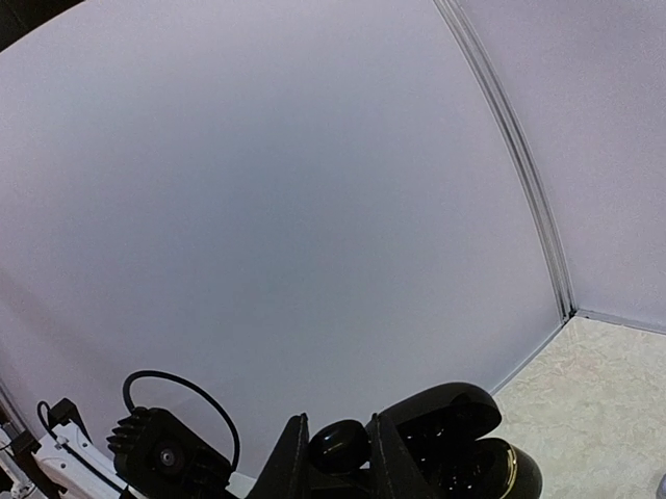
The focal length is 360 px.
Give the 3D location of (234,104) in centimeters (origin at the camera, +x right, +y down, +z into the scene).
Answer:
(-14.4, -20.8, 47.2)

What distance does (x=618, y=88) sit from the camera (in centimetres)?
37.3

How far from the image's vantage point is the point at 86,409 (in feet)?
1.352

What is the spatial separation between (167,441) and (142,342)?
0.380 meters

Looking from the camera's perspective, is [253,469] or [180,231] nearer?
[180,231]

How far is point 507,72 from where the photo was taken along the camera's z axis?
556mm

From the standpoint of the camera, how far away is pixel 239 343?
48.5 centimetres

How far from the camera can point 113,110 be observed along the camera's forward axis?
0.417 m

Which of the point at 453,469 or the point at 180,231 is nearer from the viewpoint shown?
the point at 453,469

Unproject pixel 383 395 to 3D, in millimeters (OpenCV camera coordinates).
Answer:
(82, 246, 555)

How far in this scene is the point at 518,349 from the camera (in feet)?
2.126

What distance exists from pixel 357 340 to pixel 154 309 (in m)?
0.306

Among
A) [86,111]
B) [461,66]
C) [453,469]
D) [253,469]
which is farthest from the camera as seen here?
[461,66]

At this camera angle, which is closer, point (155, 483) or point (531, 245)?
point (155, 483)

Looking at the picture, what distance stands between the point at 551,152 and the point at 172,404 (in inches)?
30.38

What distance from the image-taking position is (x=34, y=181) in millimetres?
382

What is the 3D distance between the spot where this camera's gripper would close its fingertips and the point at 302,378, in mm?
447

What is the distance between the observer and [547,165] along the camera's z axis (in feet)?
1.911

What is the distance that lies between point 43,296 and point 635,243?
37.45 inches

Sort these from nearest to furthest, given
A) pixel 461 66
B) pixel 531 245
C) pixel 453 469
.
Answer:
1. pixel 453 469
2. pixel 461 66
3. pixel 531 245

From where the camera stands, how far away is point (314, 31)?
503 millimetres

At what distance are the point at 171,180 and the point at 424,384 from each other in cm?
52.2

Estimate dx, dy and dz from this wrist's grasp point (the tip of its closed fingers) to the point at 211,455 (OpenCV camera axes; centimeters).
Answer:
(-5.7, 4.2, 4.4)

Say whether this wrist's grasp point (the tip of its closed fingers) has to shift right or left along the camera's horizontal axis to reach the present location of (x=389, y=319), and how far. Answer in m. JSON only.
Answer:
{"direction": "right", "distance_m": 0.087}

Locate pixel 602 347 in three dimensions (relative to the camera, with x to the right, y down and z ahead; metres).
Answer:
(0.484, 0.181, 0.499)

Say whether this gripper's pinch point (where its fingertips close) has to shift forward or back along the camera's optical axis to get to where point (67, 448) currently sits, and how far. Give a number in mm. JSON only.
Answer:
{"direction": "forward", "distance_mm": 145}

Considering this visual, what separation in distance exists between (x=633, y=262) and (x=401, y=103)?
505 millimetres
